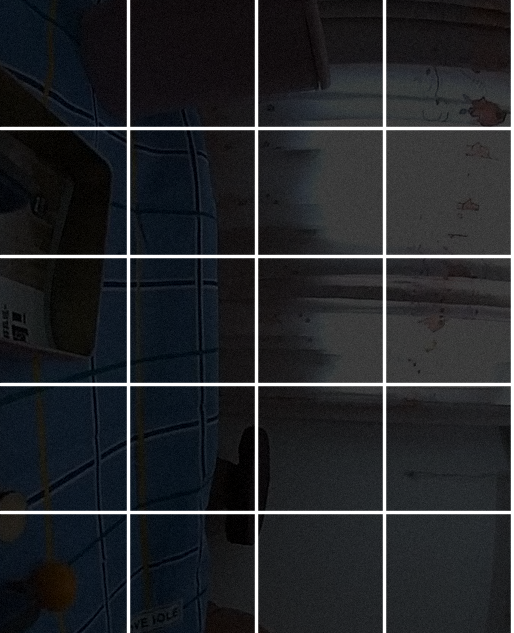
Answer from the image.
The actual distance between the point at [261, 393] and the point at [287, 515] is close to 2.5 feet.
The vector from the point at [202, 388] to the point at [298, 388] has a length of 6.1 feet.
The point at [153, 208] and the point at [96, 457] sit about 0.9 feet from each other.
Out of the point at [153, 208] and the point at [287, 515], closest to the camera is the point at [153, 208].
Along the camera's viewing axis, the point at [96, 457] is 1.2 feet out.
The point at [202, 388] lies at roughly 1.6 feet from the camera.
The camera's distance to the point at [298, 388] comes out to 7.6 feet.
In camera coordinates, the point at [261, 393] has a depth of 7.9 feet.
